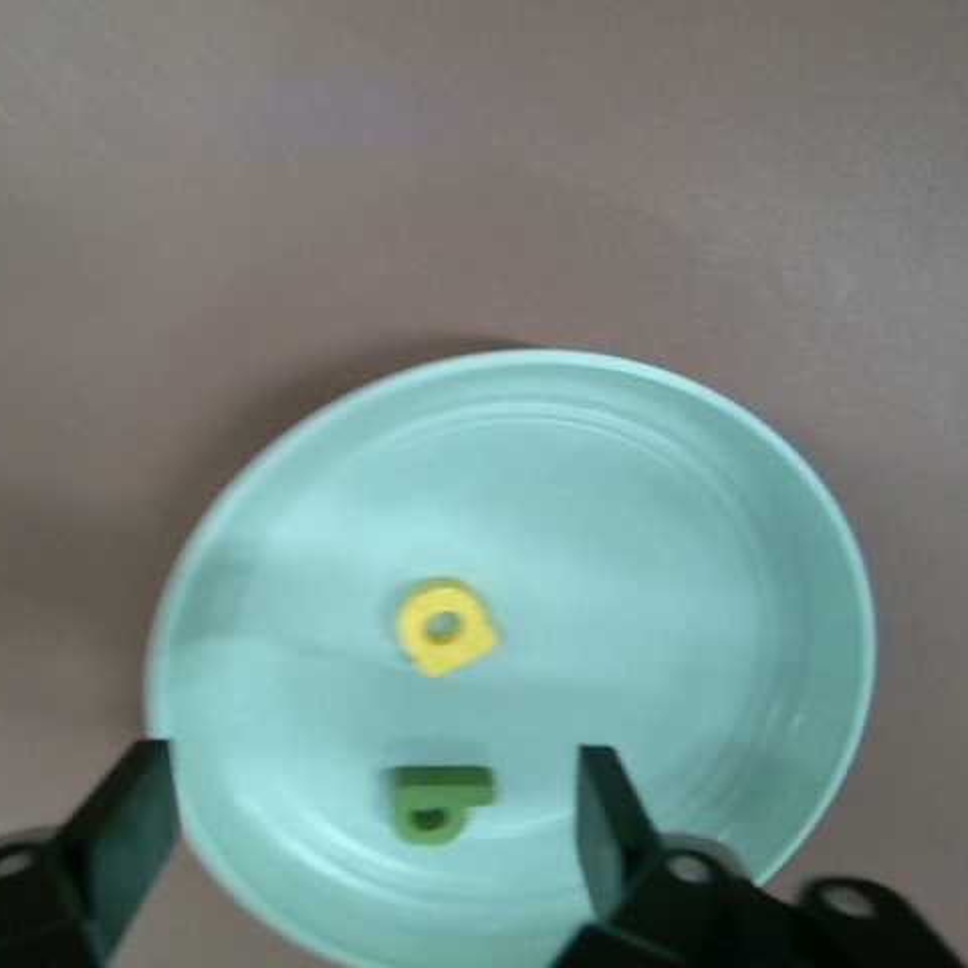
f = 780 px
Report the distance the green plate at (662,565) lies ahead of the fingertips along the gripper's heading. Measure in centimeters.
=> approx. 6.3 centimetres
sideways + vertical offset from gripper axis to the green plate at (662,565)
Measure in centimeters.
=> 7.7 centimetres to the right and 3.0 centimetres up
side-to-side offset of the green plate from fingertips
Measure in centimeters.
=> 7.7 centimetres to the right
